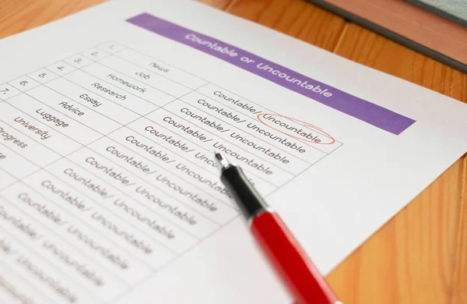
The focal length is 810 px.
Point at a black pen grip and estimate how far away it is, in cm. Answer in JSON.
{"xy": [243, 192], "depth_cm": 36.0}
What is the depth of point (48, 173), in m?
0.386
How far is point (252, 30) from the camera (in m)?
0.510
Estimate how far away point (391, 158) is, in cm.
40.3
